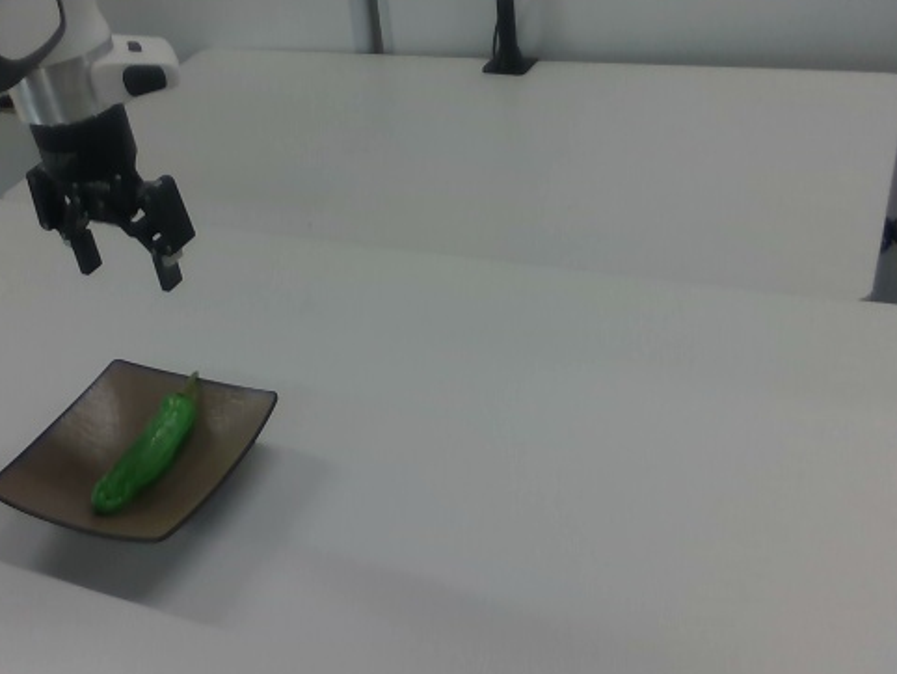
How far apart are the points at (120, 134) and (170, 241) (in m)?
0.093
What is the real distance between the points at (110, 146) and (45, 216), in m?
0.128
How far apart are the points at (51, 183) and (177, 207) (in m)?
0.125
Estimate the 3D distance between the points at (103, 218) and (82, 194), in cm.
2.6
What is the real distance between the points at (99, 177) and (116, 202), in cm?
3.3
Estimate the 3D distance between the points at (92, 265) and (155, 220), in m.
0.127
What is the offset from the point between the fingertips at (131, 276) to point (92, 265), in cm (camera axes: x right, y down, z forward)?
-3.9, -1.0, 1.8
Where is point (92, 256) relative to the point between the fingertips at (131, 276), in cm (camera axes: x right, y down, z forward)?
-3.8, -1.9, 1.6
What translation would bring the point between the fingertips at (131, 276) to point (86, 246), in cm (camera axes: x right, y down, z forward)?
-4.1, -2.7, 0.8
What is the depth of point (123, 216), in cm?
92.5
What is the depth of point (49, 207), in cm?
97.6
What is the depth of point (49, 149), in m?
0.887
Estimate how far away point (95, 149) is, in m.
0.884
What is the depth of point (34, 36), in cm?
77.2
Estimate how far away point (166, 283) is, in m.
0.958
